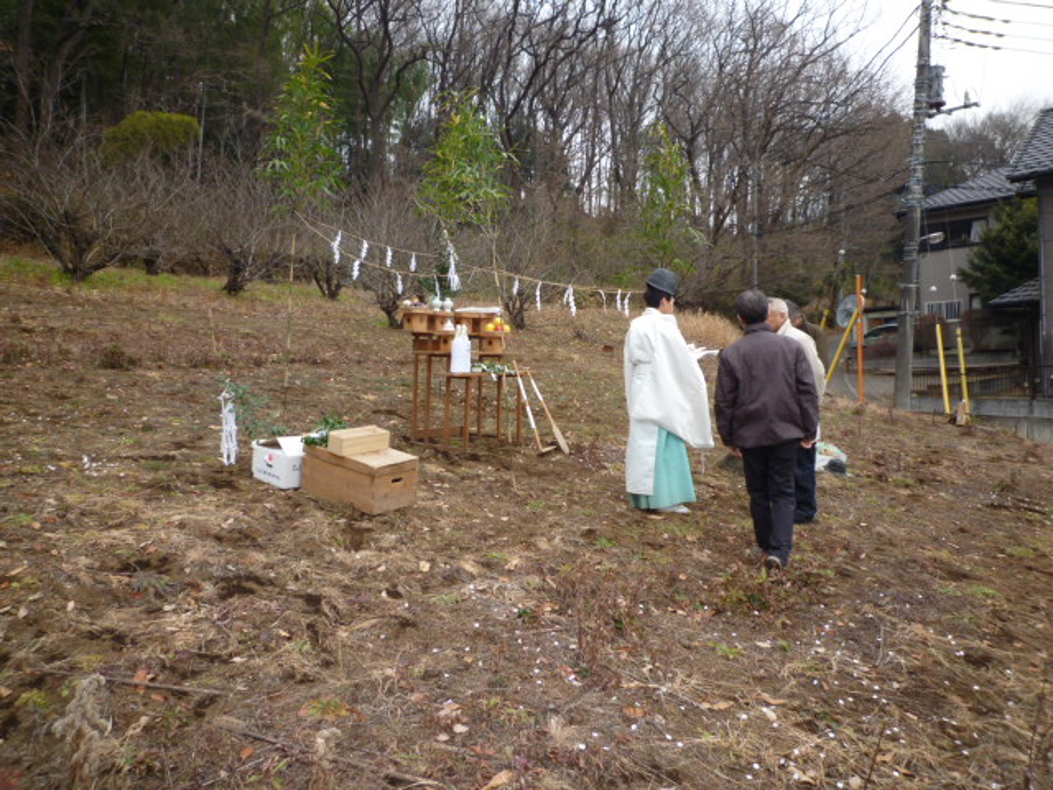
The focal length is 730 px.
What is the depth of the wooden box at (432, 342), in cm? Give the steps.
Endpoints: (411, 341), (450, 343)
Actual span ≈ 34.5 cm
Span in the image = √((450 - 411)² + (343 - 341)²) = 39 px
Distance = focal length · actual span / span in the image = 730 · 34.5 / 39 = 645.8 cm
